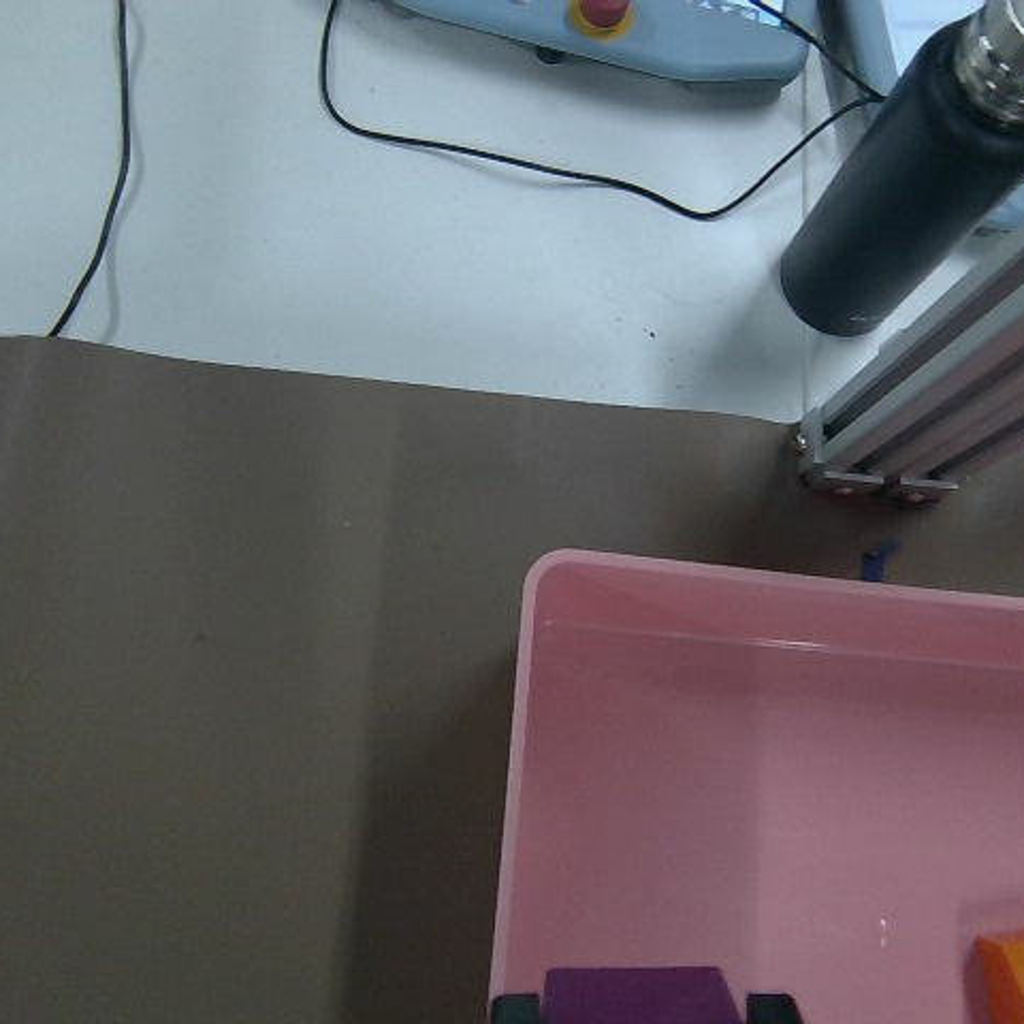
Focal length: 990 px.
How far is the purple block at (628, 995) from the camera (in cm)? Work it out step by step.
Actual span ~ 3.1 cm
Edge pixels: (545, 995), (730, 995)
Span in pixels = 730 - 545 = 185 px
Distance from the camera = focal length * actual span / span in pixels = 990 * 3.1 / 185 = 16.6 cm
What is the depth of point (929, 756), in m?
0.43
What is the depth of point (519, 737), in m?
0.31
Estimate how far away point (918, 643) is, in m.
0.41
